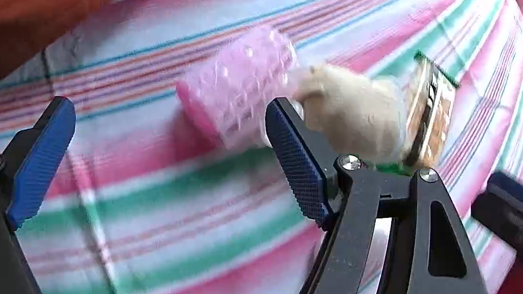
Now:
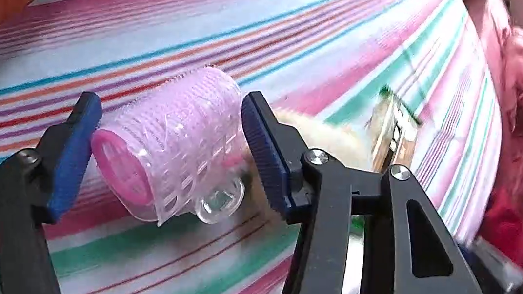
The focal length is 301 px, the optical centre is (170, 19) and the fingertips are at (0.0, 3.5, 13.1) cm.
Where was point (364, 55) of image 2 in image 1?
[398, 27]
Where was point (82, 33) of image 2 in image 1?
[160, 17]
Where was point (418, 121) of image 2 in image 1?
[456, 84]
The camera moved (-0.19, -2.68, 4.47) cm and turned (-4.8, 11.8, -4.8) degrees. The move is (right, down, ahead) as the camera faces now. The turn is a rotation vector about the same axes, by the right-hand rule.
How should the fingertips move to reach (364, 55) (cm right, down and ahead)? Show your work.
Same point in image 1: (398, 27)
Lens distortion: too large to triangulate
Estimated depth ~ 21.0 cm
Right of the camera ~ 16.0 cm
Down from the camera ~ 3.0 cm
Offset = (right, down, depth) - fingertips = (16.0, 3.0, 21.0) - (0.0, 3.5, 13.1) = (16.0, -0.5, 7.9) cm
Between the fingers? no
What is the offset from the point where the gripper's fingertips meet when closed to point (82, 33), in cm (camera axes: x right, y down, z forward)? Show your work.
Same point in image 1: (160, 17)
Lens distortion: small
With the camera's turn undone = (160, 17) rotated by (4.8, -11.8, 4.8) degrees = (98, -12)
Shift in y = -12 - 33 = -45 px
Pixels from centre = -12 - 19 = -31 px
Depth = (focal length * move down - pixels from centre * move ahead) / shift = (301 * (-2.68) - (-31) * 4.47) / (-45) = (-806.68 - (-138.57)) / (-45) = -668.11 / (-45) = 14.8 cm
Right of the camera = (x - centre x) * depth / focal length = (82 - 170) * 14.8 / 301 = -4.3 cm
Down from the camera = (y - centre y) * depth / focal length = (33 - 19) * 14.8 / 301 = 0.7 cm
Offset = (right, down, depth) - fingertips = (-4.3, 0.7, 14.8) - (0.0, 3.5, 13.1) = (-4.3, -2.8, 1.7) cm
Between the fingers? no
